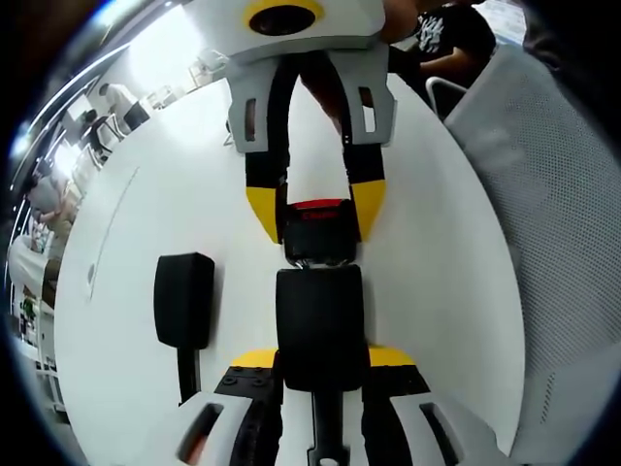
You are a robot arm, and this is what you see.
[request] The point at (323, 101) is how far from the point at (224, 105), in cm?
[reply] around 30.3 centimeters
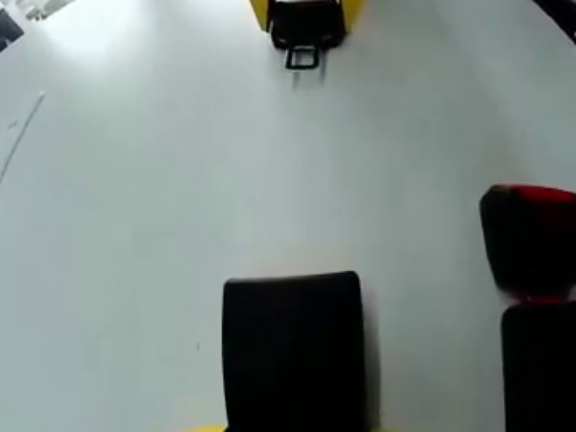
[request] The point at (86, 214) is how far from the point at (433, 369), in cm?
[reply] around 20.3 centimeters
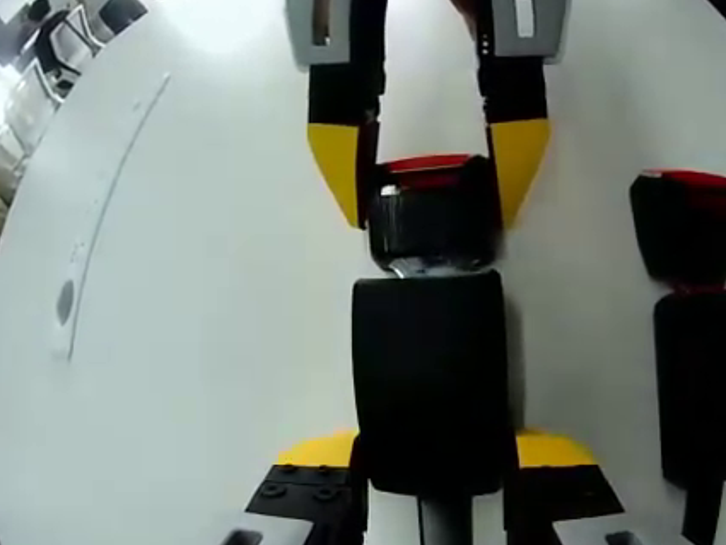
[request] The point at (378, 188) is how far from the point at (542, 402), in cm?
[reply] around 10.4 centimeters
